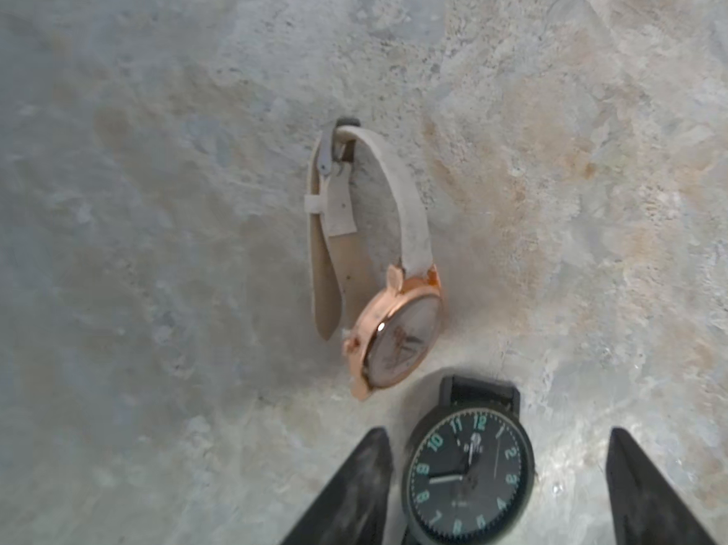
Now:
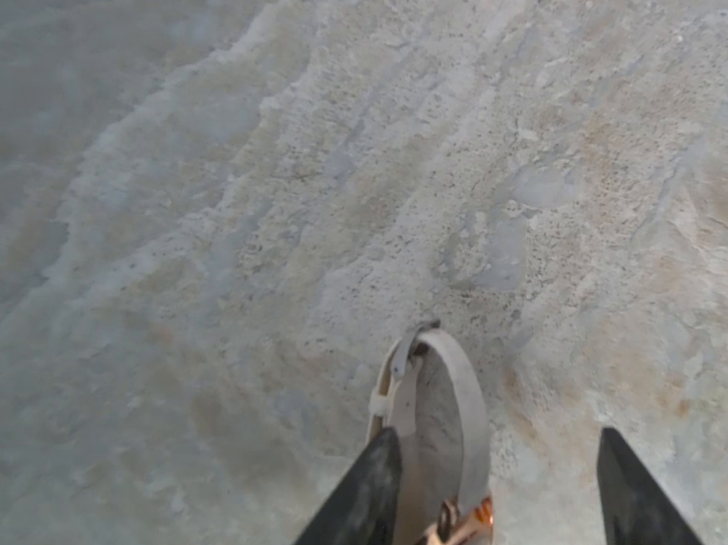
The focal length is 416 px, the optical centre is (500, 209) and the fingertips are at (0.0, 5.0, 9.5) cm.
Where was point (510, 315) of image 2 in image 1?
[430, 69]
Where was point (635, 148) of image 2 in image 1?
out of view
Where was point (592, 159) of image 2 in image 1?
out of view
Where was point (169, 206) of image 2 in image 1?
out of view
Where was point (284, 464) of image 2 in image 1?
[199, 186]
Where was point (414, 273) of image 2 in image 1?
[331, 15]
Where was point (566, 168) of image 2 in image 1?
out of view
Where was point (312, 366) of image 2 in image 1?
[225, 94]
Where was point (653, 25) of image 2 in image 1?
out of view
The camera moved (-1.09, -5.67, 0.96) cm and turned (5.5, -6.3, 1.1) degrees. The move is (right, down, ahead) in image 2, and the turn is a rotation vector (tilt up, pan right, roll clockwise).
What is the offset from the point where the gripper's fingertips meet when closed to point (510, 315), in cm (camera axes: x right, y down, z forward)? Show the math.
Match in image 1: (430, 69)
Lens distortion: small
Corrected for the turn = (430, 69) rotated by (-5.5, 6.3, -1.1) degrees = (475, 115)
Disparity in y = 115 - 315 = -200 px
Pixels from centre = 115 - 209 = -94 px
Depth = (focal length · move down - pixels from centre · move ahead) / disparity = (416 · (-5.67) - (-94) · 0.96) / (-200) = (-2358.72 - (-90.24)) / (-200) = -2268.48 / (-200) = 11.3 cm
Right of the camera ≈ 0.3 cm
Down from the camera ≈ 2.7 cm
Offset = (right, down, depth) - fingertips = (0.3, 2.7, 11.3) - (0.0, 5.0, 9.5) = (0.3, -2.3, 1.8) cm
Between the fingers? no
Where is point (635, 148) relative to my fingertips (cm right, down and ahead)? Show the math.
Match in image 1: out of view, so can't triangulate
Depth ≈ 13.2 cm
Right of the camera = (x - centre x) · depth / focal length = (635 - 500) · 13.2 / 416 = 4.3 cm
Down from the camera = (y - centre y) · depth / focal length = (148 - 209) · 13.2 / 416 = -1.9 cm
Offset = (right, down, depth) - fingertips = (4.3, -1.9, 13.2) - (0.0, 5.0, 9.5) = (4.3, -6.9, 3.7) cm
Between the fingers? no
